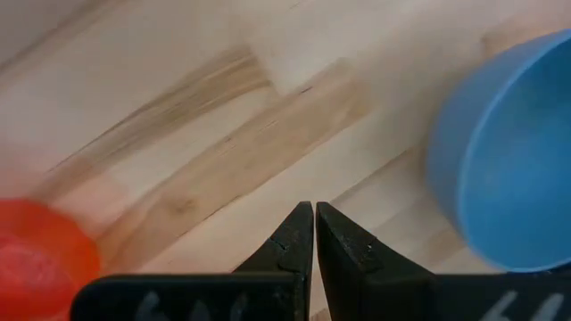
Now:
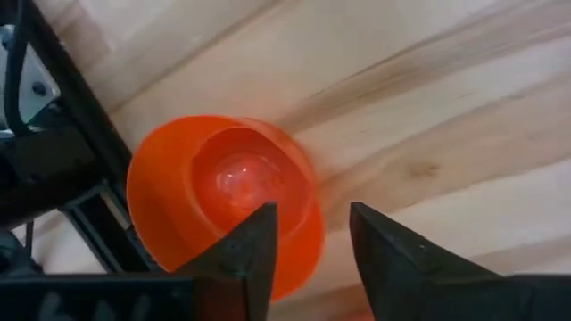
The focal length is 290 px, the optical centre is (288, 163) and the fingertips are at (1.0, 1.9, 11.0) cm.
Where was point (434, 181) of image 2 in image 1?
[196, 212]
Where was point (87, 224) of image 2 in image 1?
out of view
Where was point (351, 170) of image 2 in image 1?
[120, 222]
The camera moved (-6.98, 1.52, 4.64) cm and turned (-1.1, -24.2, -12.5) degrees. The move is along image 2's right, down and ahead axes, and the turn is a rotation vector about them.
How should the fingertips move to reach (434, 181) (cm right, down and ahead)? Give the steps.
In image 1: (196, 212)
Lens distortion: small
Without the rotation = (196, 212) rotated by (1.1, 24.2, 12.5) degrees = (313, 197)
Shift in x = 313 - 434 = -121 px
Pixels from centre = 313 - 288 = 25 px
Depth = (focal length * move right - pixels from centre * move ahead) / shift = (290 * (-6.98) - 25 * 4.64) / (-121) = (-2024.2 - 116) / (-121) = -2140.2 / (-121) = 17.7 cm
Right of the camera = (x - centre x) * depth / focal length = (434 - 288) * 17.7 / 290 = 8.9 cm
Down from the camera = (y - centre y) * depth / focal length = (181 - 163) * 17.7 / 290 = 1.1 cm
Offset = (right, down, depth) - fingertips = (8.9, 1.1, 17.7) - (1.0, 1.9, 11.0) = (7.9, -0.8, 6.7) cm
Is that point where the fingertips would close? no
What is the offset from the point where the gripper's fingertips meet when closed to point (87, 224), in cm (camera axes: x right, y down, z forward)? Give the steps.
In image 1: out of view, so can't triangulate
Depth ~ 21.4 cm
Right of the camera ~ -15.0 cm
Down from the camera ~ 4.6 cm
Offset = (right, down, depth) - fingertips = (-15.0, 4.6, 21.4) - (1.0, 1.9, 11.0) = (-16.0, 2.7, 10.4) cm
Is that point where the fingertips would close? no
